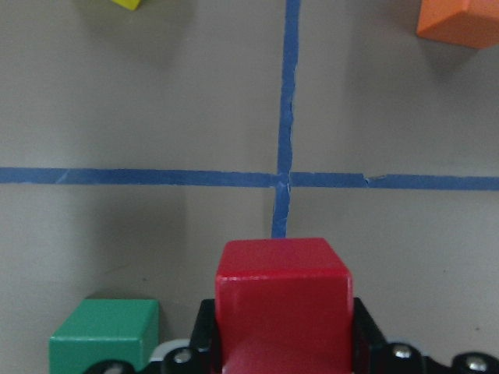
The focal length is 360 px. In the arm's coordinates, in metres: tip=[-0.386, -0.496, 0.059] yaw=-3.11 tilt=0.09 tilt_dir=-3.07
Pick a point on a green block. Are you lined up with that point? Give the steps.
Green block: pixel (104, 329)
Where the gripper would land: (279, 318)
Offset right in the picture ≈ -0.091 m
Offset up in the picture ≈ -0.022 m
Picture right, in the arm's axes = (cos(yaw), sin(yaw)) = (cos(-3.11), sin(-3.11)) = (-1.000, -0.032)
Picture up, in the arm's axes = (-sin(yaw), cos(yaw)) = (0.032, -1.000)
Move = offset right × picture right + offset up × picture up = -0.091 × (-1.000, -0.032) + (-0.022) × (0.032, -1.000) = (0.090, 0.025) m
New position = tip + move = (-0.386, -0.496) + (0.090, 0.025) = (-0.296, -0.471) m
Distance to move = √(0.090² + 0.025²) = 0.093 m
Lined up (within 0.02 m)? 0.093 ≥ 0.02, so no
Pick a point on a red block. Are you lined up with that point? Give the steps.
Red block: pixel (284, 299)
Where the gripper would land: (279, 318)
Offset right in the picture ≈ -0.003 m
Offset up in the picture ≈ 0.022 m
Picture right, in the arm's axes = (cos(yaw), sin(yaw)) = (cos(-3.11), sin(-3.11)) = (-1.000, -0.032)
Picture up, in the arm's axes = (-sin(yaw), cos(yaw)) = (0.032, -1.000)
Move = offset right × picture right + offset up × picture up = -0.003 × (-1.000, -0.032) + 0.022 × (0.032, -1.000) = (0.004, -0.022) m
New position = tip + move = (-0.386, -0.496) + (0.004, -0.022) = (-0.382, -0.518) m
Distance to move = √(0.004² + (-0.022)²) = 0.022 m
Lined up (within 0.02 m)? 0.022 ≥ 0.02, so no
